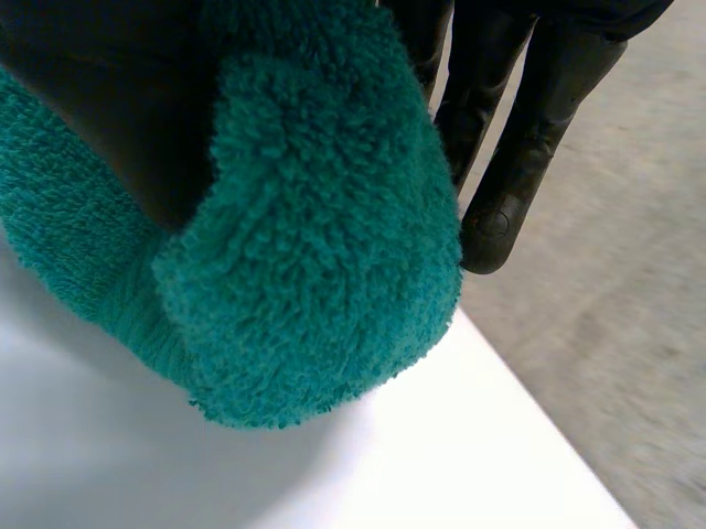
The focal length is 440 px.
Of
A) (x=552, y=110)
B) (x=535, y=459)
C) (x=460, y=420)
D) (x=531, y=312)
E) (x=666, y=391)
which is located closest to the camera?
(x=552, y=110)

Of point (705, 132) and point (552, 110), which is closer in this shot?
point (552, 110)

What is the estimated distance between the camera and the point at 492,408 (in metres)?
0.380

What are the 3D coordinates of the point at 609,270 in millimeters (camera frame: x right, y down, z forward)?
(322, 12, 534)

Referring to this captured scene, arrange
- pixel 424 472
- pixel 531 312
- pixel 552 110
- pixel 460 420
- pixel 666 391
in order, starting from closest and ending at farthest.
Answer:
1. pixel 552 110
2. pixel 424 472
3. pixel 460 420
4. pixel 666 391
5. pixel 531 312

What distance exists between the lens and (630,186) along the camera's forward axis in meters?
0.543

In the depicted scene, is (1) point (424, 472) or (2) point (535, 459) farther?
(2) point (535, 459)

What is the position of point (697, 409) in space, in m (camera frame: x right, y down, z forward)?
(0.366, 0.156, 0.452)

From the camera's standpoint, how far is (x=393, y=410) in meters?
0.245

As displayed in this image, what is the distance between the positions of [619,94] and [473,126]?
0.587 meters

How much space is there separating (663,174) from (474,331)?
299 millimetres

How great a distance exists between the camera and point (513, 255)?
610 millimetres

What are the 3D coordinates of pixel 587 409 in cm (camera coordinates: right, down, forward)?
(28.2, 17.6, 51.1)

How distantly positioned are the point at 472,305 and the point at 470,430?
33.8 centimetres

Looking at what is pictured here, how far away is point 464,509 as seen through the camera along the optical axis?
0.730 feet

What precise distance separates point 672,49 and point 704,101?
0.089 metres

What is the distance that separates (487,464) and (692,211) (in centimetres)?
42.1

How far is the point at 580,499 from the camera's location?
0.376 metres

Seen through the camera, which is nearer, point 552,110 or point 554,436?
point 552,110

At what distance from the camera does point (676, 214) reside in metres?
0.506

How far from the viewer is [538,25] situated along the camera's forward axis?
3.98 inches

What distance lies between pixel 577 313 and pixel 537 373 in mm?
90

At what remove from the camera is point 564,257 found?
22.37 inches
